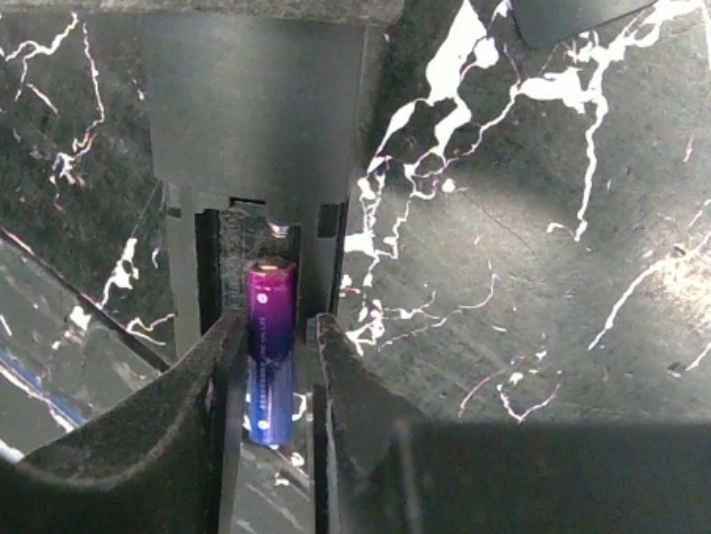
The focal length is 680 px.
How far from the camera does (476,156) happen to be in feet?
0.71

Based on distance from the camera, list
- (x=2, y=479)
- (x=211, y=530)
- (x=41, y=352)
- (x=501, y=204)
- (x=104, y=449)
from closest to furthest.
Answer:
(x=2, y=479), (x=104, y=449), (x=211, y=530), (x=501, y=204), (x=41, y=352)

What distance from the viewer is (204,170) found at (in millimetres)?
124

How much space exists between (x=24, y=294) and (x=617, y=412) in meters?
0.26

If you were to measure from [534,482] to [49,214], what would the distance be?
0.962ft

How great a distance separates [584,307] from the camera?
22.7 centimetres

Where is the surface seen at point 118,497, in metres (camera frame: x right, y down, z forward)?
(-0.018, 0.018, 0.051)

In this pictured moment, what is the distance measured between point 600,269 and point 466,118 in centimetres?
6.3

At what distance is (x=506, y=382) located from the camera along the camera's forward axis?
0.25m

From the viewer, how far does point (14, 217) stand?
295mm

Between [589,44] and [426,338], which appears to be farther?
[426,338]

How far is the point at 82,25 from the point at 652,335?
0.742 feet

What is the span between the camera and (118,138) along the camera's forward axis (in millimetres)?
260

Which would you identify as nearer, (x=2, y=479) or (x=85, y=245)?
(x=2, y=479)

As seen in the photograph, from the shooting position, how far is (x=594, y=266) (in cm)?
22.0

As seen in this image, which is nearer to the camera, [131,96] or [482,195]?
[482,195]

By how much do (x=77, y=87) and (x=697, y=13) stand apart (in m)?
0.21

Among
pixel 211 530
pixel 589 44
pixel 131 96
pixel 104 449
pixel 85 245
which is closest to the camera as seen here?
pixel 104 449

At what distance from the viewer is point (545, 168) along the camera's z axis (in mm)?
212

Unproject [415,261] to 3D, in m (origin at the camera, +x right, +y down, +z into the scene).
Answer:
(0.020, -0.002, 0.240)

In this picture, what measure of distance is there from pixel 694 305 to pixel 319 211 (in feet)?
0.46

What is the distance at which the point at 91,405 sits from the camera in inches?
13.03

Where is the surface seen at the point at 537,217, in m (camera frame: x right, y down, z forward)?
(0.057, -0.016, 0.219)
